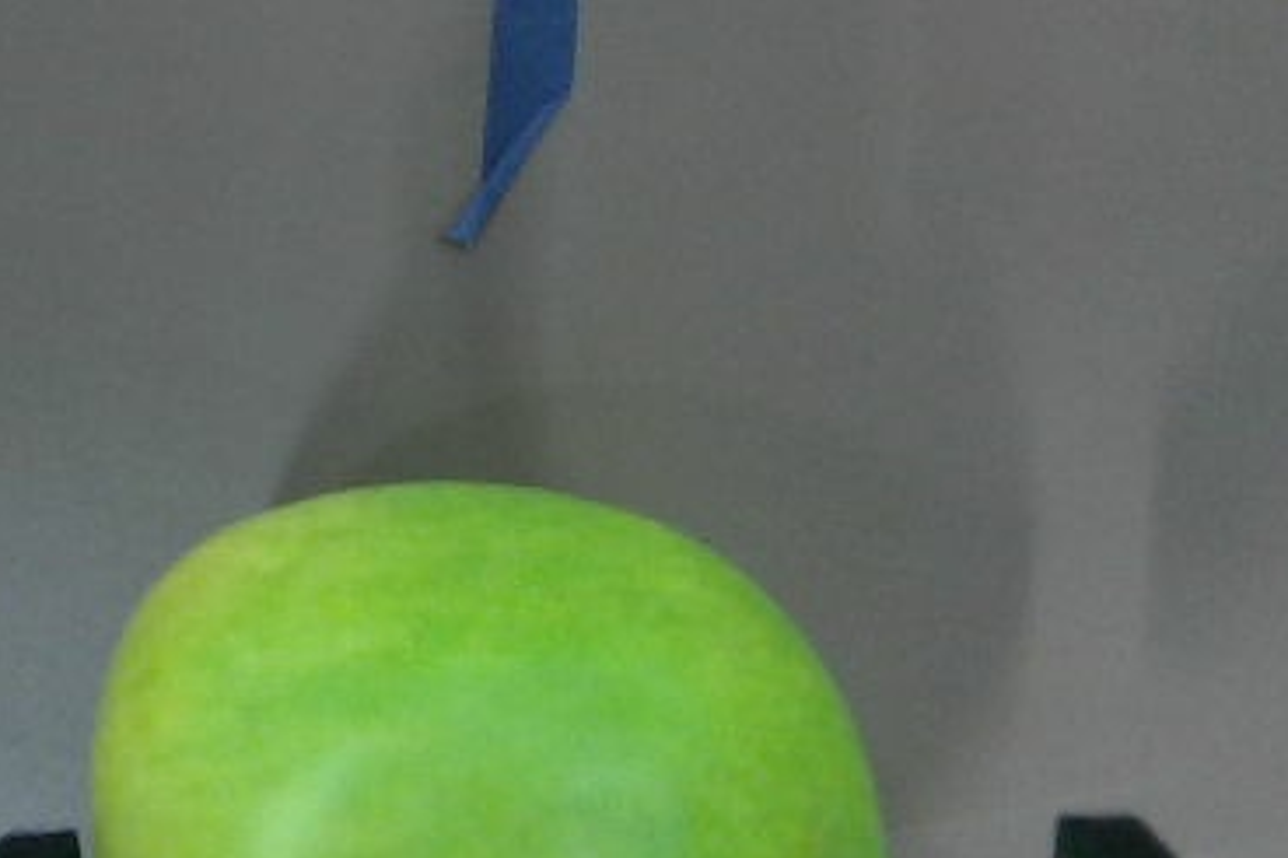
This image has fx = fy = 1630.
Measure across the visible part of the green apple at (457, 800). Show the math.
Physical span ≈ 8.3 cm
Opposite edges: (96, 800), (873, 800)
Span in pixels = 873 − 96 = 777 px
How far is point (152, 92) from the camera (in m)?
0.196
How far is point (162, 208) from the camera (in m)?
0.197
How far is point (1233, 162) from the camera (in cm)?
18.3
